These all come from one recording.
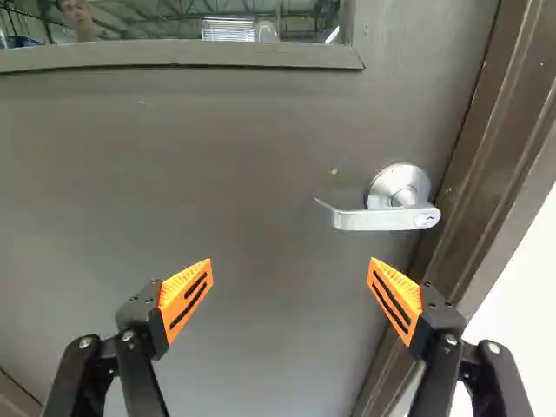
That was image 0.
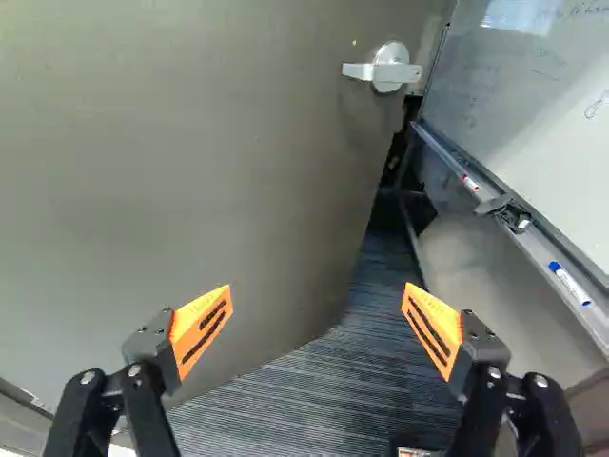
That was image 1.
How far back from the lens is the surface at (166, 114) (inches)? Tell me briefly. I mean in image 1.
Approximately 12.4 inches.

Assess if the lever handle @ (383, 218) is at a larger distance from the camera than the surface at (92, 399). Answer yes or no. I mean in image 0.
Yes.

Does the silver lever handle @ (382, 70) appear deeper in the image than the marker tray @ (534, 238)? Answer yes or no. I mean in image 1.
No.

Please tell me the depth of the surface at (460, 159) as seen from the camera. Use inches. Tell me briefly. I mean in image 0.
Roughly 10.3 inches from the viewpoint.

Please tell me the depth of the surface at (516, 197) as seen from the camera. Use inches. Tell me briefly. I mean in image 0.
Roughly 8.5 inches.

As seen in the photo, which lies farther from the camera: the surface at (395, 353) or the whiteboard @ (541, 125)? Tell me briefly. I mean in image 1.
Probably the surface at (395, 353).

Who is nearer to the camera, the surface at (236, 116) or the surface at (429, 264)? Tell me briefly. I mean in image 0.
It's the surface at (236, 116).

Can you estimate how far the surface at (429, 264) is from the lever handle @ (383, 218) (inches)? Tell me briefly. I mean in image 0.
6.2 inches or so.

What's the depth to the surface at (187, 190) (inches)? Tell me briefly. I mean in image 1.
That's 15.3 inches.

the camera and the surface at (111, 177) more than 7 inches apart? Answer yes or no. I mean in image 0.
Yes.

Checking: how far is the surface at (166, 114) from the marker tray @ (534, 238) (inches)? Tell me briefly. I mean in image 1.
About 35.2 inches.

